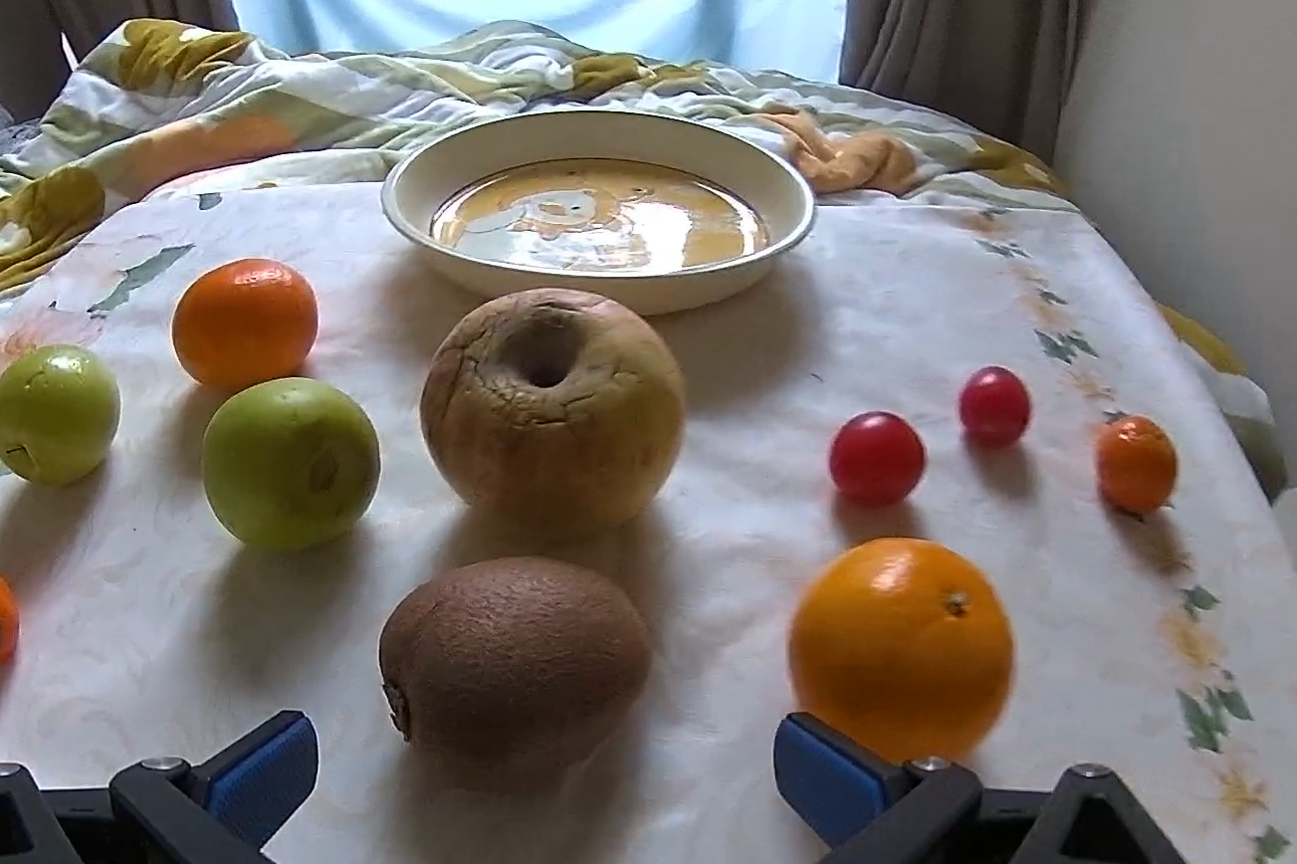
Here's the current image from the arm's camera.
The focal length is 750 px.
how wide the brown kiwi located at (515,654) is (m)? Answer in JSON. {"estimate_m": 0.060}
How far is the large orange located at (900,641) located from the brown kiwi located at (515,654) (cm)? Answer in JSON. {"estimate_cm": 8.2}
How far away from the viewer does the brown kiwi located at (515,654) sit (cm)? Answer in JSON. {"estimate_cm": 15.1}
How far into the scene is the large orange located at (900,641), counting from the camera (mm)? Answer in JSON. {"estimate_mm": 144}
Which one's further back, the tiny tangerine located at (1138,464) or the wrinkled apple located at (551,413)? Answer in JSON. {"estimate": "tiny tangerine"}
